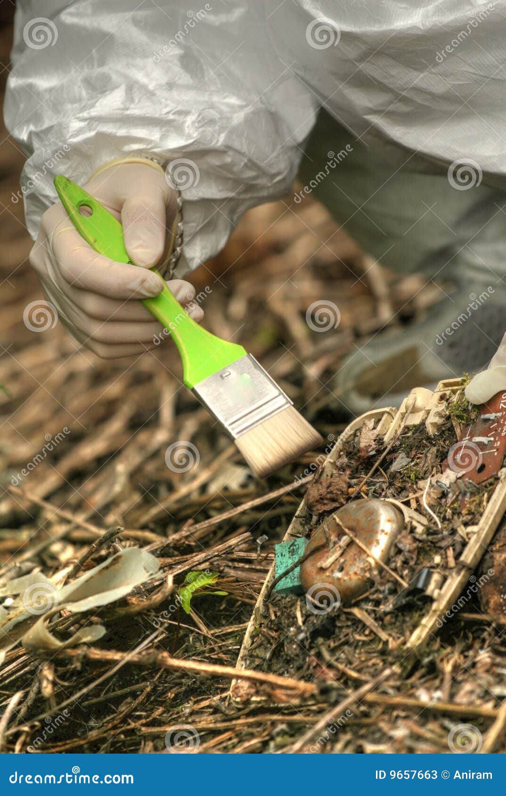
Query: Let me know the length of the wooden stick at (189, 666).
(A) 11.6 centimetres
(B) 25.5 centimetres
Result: (A) 11.6 centimetres
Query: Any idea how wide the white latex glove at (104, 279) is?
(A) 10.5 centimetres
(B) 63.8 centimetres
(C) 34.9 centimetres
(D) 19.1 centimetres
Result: (A) 10.5 centimetres
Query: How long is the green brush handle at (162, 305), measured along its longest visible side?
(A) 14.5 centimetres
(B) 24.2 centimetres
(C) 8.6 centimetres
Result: (A) 14.5 centimetres
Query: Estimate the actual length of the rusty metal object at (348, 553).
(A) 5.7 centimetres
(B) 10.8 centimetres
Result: (A) 5.7 centimetres
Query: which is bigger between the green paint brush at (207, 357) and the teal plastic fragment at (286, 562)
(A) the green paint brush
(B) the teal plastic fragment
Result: (A) the green paint brush
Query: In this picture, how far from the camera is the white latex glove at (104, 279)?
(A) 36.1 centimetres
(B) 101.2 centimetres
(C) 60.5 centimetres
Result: (C) 60.5 centimetres
